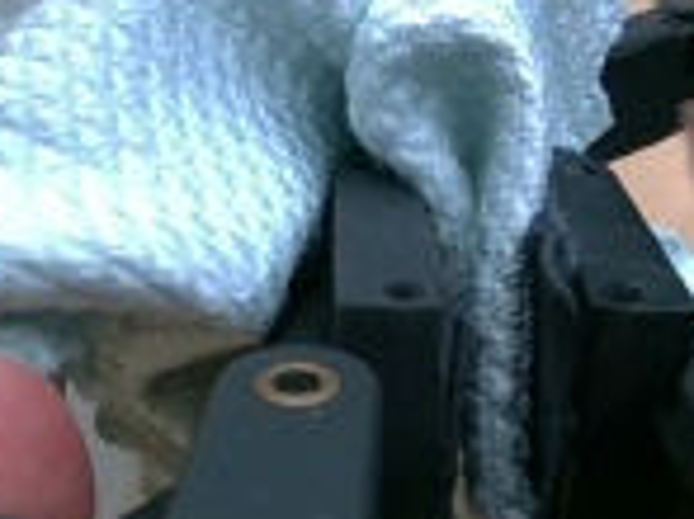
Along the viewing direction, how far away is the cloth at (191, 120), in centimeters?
Approx. 9.7 centimeters.

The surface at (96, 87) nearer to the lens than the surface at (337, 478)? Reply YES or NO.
NO.

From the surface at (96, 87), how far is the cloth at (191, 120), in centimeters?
Approx. 0.9 centimeters.

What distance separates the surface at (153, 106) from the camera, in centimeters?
Approx. 9.6 centimeters.

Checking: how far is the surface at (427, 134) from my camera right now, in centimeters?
Approx. 9.7 centimeters.

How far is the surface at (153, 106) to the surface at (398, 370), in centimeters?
Approx. 3.6 centimeters.

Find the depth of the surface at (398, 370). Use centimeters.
Approx. 8.0 centimeters.

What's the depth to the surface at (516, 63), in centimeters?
Approx. 9.3 centimeters.

